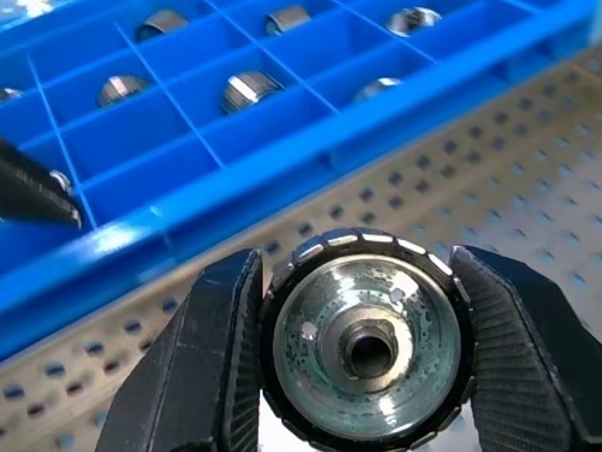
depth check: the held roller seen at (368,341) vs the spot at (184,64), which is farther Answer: The spot at (184,64).
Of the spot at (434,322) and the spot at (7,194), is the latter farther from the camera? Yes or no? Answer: Yes.
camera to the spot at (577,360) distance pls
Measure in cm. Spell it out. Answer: Seven centimetres.
